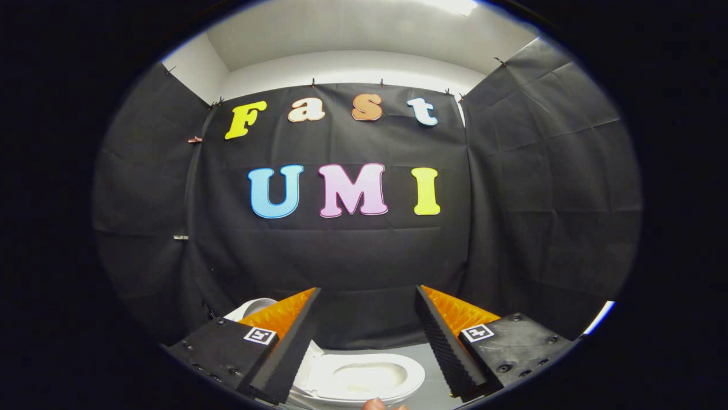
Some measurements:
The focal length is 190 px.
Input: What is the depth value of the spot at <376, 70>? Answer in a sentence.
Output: The range from the camera to the spot at <376, 70> is 1077mm.
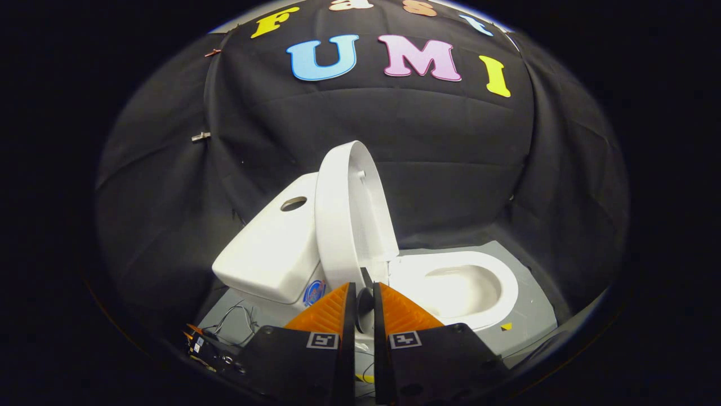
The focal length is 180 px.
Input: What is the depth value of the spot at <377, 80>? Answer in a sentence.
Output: The range from the camera to the spot at <377, 80> is 576mm.
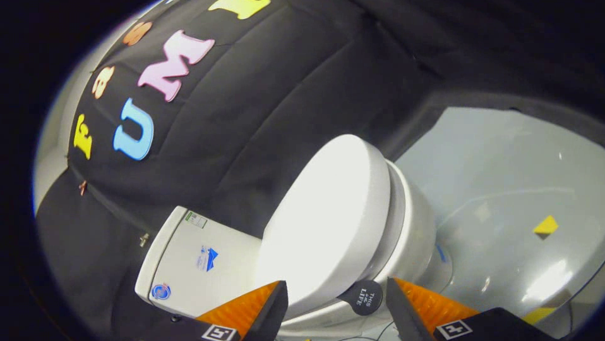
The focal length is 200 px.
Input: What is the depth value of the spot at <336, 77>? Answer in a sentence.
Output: The range from the camera to the spot at <336, 77> is 793mm.
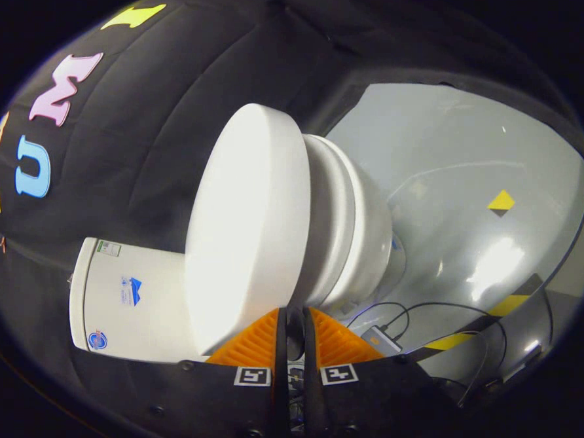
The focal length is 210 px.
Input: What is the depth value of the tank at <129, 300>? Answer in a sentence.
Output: The range from the camera to the tank at <129, 300> is 335mm.
